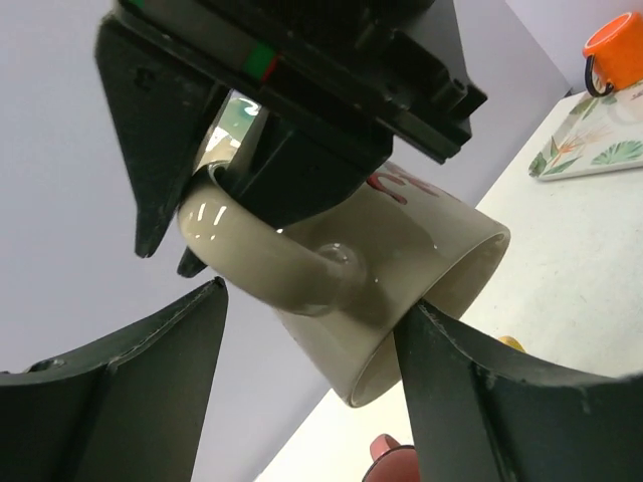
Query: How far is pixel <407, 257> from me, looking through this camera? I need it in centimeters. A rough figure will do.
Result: around 12 cm
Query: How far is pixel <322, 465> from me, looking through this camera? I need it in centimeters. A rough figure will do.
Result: around 56 cm
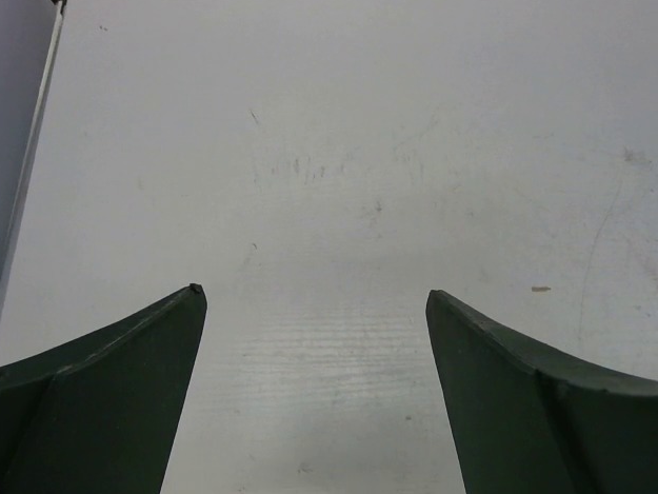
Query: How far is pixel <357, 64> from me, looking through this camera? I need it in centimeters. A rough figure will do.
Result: around 35 cm
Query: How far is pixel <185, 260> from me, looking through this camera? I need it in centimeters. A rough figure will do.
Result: around 30 cm
